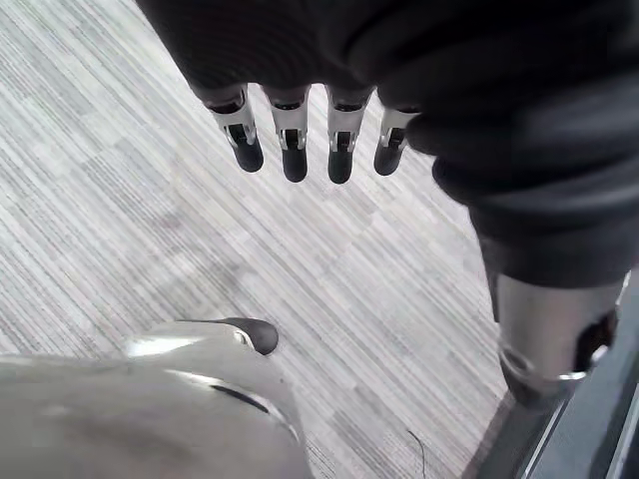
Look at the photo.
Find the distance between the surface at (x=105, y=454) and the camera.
83 mm
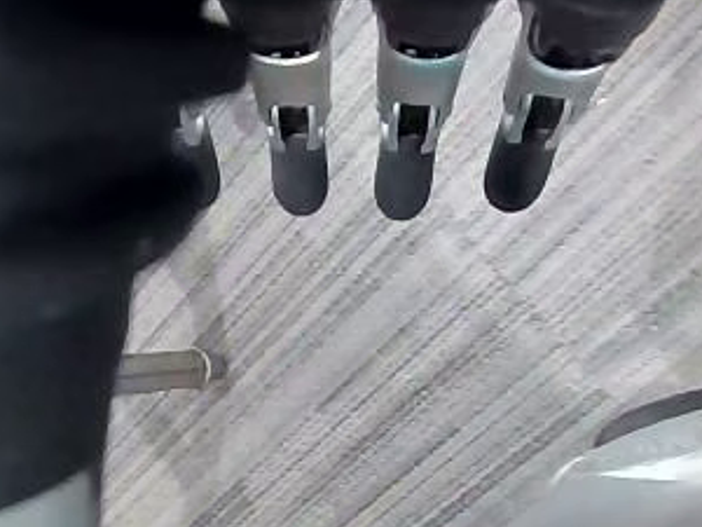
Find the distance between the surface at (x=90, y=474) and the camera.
68 mm
